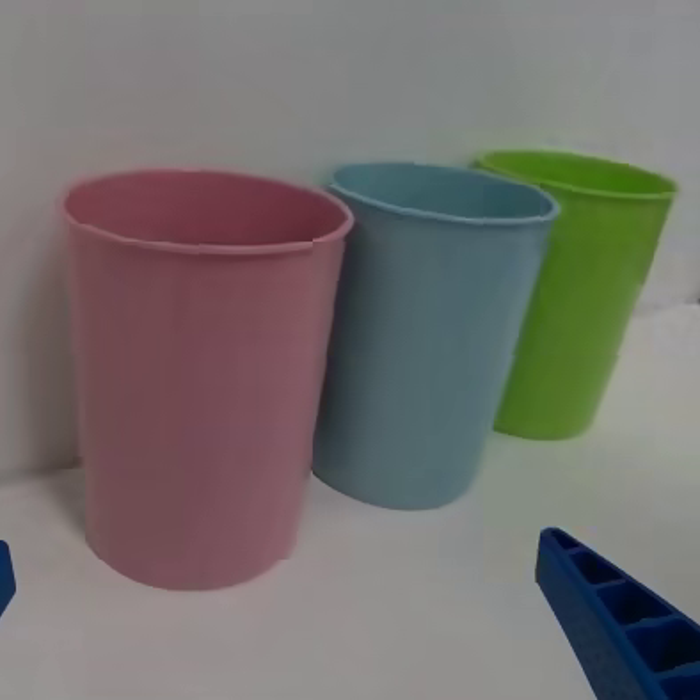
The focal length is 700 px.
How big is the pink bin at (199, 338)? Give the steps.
True size ≈ 26.6 cm
Edge pixels: (207, 171), (207, 587)
Size in the image = 587 - 171 = 416 px
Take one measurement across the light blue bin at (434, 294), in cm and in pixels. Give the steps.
True size ≈ 26.4 cm
Edge pixels: (424, 507), (446, 167)
Size in the image = sqrt((446 - 424)^2 + (507 - 167)^2) = 341 px
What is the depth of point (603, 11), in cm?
62.5
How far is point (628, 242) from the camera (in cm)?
54.8
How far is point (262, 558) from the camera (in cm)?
44.4
